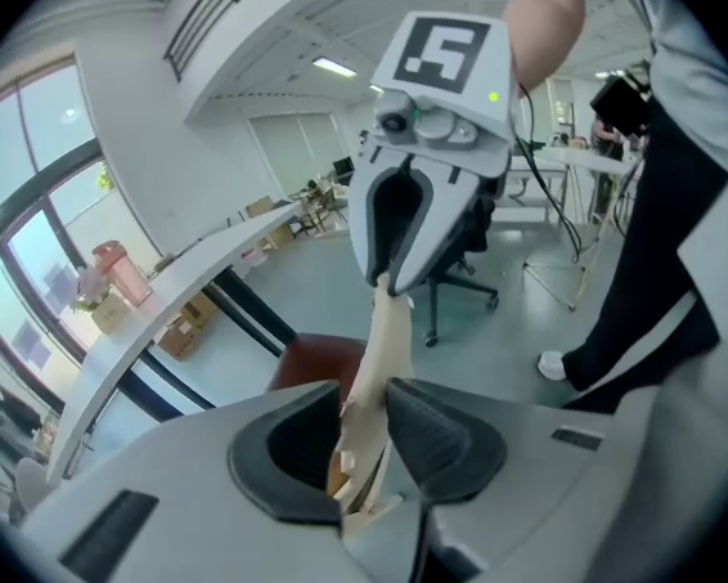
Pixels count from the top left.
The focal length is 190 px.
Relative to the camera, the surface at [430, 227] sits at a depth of 0.11 m.
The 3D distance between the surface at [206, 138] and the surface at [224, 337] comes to 2.95 m.
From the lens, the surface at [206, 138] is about 1.91 m away.
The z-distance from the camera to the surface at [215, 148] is 2.08 m.
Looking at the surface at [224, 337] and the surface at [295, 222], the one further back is the surface at [295, 222].
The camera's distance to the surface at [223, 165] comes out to 2.25 m.
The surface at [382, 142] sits 0.13 m from the camera.
